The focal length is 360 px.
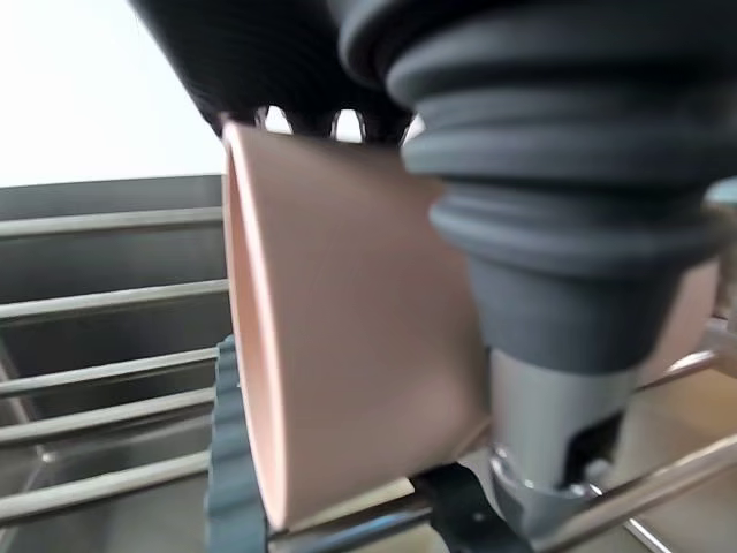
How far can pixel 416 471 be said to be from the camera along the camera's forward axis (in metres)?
0.08

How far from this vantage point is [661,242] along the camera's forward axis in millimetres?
46

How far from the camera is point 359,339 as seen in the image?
0.219 feet

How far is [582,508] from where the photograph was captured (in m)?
0.08

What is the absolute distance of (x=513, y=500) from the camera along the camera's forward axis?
72 mm

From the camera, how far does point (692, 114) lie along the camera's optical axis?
42mm

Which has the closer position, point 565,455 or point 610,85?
point 610,85

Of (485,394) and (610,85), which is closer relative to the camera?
(610,85)

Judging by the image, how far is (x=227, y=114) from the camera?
8.1 centimetres

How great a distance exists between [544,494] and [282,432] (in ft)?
0.17

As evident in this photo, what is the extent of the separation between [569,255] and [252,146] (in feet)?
0.19

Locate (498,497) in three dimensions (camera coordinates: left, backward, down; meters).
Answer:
(-0.026, -0.076, 0.042)

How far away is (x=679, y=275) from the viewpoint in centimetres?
5.0

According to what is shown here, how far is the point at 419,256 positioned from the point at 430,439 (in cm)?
3.9

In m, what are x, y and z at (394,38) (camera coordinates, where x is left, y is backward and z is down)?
(-0.003, -0.050, -0.036)

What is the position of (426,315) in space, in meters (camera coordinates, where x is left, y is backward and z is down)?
(-0.010, -0.072, 0.003)

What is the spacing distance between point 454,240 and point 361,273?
0.02m

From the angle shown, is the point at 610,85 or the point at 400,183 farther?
the point at 400,183

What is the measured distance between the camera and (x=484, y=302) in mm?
61

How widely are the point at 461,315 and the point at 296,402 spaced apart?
37 millimetres
